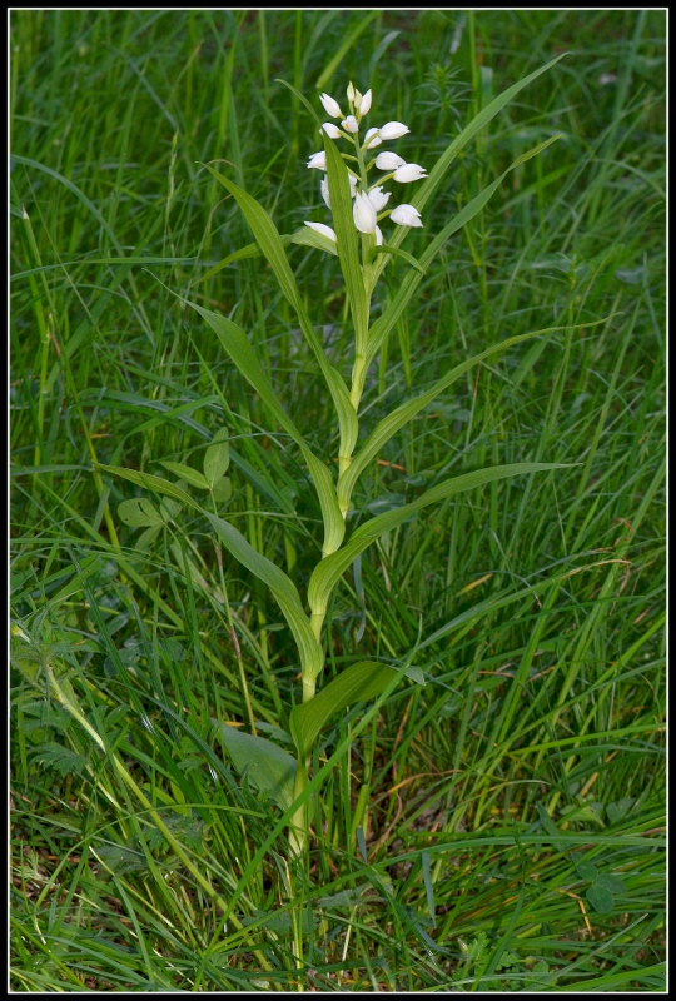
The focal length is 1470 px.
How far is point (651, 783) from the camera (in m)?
0.782
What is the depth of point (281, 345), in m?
0.989
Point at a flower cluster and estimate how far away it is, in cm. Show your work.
Position in the image: (363, 165)
Opposite edges: (349, 84), (381, 244)
Size in pixels = √((381 − 349)² + (244 − 84)²) = 163 px
True size ≈ 7.2 cm
Distance from the camera = focal length × true size ÷ size in pixels = 1470 × 7.2 ÷ 163 = 64.9 cm
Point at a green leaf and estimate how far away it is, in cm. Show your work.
Position in the image: (294, 299)
Opposite edges: (207, 164), (352, 449)
Size in pixels = √((352 − 207)² + (449 − 164)²) = 320 px
True size ≈ 14.3 cm
Distance from the camera = focal length × true size ÷ size in pixels = 1470 × 14.3 ÷ 320 = 65.7 cm
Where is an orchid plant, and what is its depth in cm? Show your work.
Position in the image: (354, 457)
Opposite edges: (292, 845), (367, 94)
Size in pixels = √((367 − 292)² + (845 − 94)²) = 755 px
True size ≈ 34.5 cm
Distance from the camera = focal length × true size ÷ size in pixels = 1470 × 34.5 ÷ 755 = 67.2 cm
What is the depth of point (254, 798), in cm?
69.6
